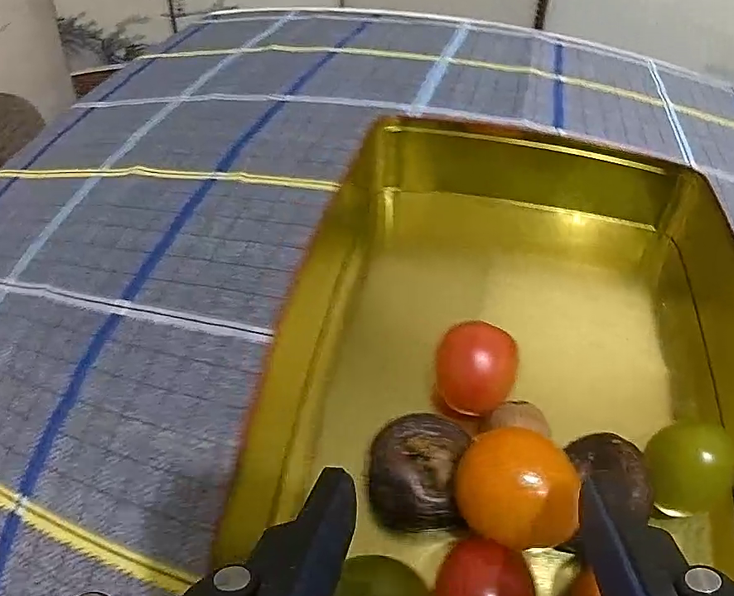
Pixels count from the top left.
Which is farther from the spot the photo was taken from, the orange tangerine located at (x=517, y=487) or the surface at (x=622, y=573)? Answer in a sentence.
The orange tangerine located at (x=517, y=487) sits farther back.
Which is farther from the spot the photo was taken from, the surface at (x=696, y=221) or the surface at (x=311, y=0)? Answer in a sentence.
The surface at (x=311, y=0) sits farther back.
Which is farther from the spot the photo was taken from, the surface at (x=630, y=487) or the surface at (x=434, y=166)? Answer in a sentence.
The surface at (x=434, y=166) sits farther back.
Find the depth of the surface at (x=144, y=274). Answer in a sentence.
It's roughly 25.1 cm from the lens.
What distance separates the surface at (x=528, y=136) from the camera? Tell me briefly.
About 23.9 cm.
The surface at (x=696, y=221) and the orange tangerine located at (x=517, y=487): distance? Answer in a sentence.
It's about 18.3 cm.
